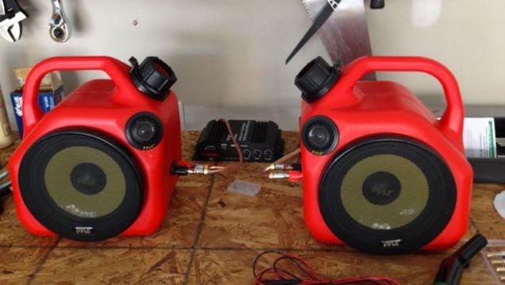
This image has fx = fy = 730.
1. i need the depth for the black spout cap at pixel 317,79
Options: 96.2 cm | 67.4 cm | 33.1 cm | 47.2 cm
96.2 cm
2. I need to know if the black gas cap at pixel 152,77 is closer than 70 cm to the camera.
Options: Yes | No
No
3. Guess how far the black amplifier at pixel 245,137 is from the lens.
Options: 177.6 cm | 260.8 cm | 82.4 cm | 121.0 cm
121.0 cm
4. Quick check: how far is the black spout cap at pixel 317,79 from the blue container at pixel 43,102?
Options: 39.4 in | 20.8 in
20.8 in
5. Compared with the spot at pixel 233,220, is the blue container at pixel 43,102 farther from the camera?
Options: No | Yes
Yes
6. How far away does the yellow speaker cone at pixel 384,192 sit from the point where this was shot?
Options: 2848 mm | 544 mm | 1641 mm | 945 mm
945 mm
